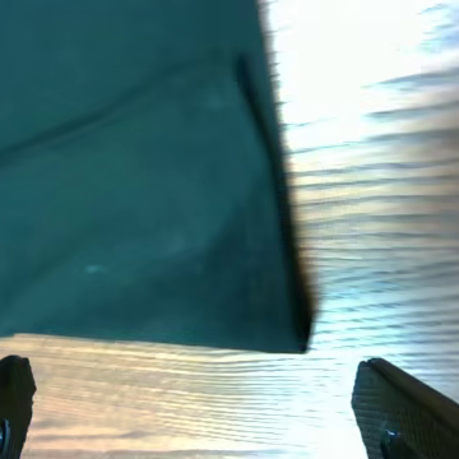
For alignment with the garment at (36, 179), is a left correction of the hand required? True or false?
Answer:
true
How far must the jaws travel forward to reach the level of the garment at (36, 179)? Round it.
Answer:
13 cm
